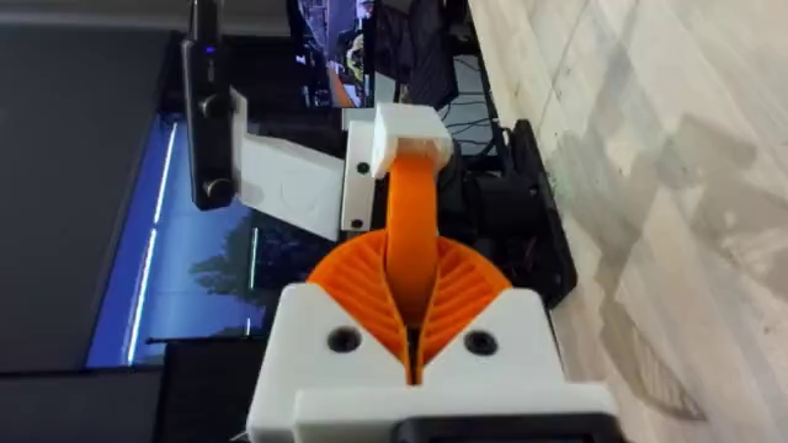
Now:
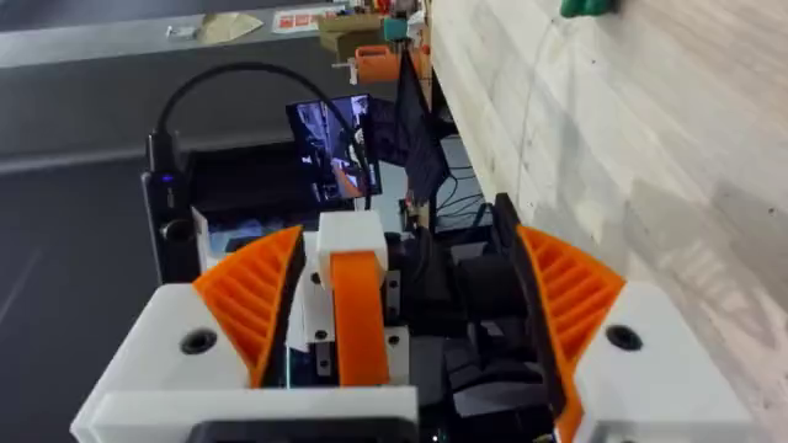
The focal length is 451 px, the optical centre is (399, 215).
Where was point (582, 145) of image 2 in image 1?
[631, 79]
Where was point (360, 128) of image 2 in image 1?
[361, 33]
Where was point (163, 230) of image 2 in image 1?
[202, 105]
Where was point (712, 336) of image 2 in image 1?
[727, 268]
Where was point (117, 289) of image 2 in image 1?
[90, 167]
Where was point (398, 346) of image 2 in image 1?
hidden
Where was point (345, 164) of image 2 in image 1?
[341, 69]
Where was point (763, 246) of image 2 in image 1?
out of view
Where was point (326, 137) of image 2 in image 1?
[325, 37]
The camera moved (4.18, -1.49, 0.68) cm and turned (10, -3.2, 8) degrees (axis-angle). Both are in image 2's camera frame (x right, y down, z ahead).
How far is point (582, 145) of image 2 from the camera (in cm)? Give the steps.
Same point in image 1: (631, 79)
Lens distortion: small
Without the rotation = (631, 79) rotated by (-10, 3.2, -8) degrees = (637, 127)
Parallax in x = 637 - 582 = 55 px
Pixels from centre = 637 - 399 = 238 px
Depth = (focal length * move right - pixels from centre * move ahead) / parallax = (451 * 4.18 - 238 * 0.68) / 55 = (1885.18 - 161.84) / 55 = 1723.34 / 55 = 31.3 cm
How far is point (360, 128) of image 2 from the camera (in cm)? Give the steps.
Same point in image 1: (361, 33)
Lens distortion: small
Without the rotation = (361, 33) rotated by (-10, 3.2, -8) degrees = (369, 125)
Parallax in x = 369 - 360 = 9 px, too small to triangulate
Depth ~ 196.7 cm
